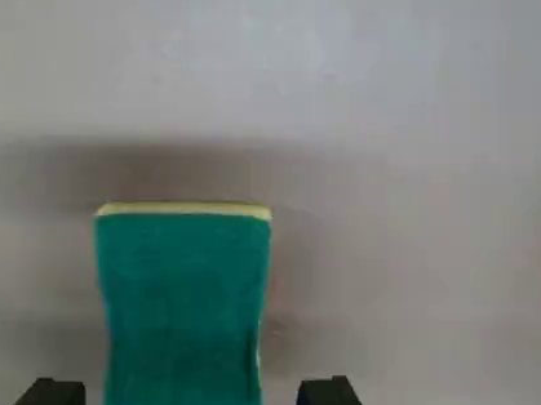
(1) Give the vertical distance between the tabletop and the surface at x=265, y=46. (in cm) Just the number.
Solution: 0.0
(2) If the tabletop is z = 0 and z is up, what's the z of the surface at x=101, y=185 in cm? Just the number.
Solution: 0.0
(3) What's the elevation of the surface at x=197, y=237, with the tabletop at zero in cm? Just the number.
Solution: 3.0
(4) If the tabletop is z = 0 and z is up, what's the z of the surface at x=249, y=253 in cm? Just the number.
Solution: 3.0
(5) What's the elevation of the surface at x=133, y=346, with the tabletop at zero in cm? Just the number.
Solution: 2.8
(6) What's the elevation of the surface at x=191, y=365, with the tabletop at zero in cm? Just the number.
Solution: 2.9
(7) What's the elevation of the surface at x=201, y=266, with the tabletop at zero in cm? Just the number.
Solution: 2.9
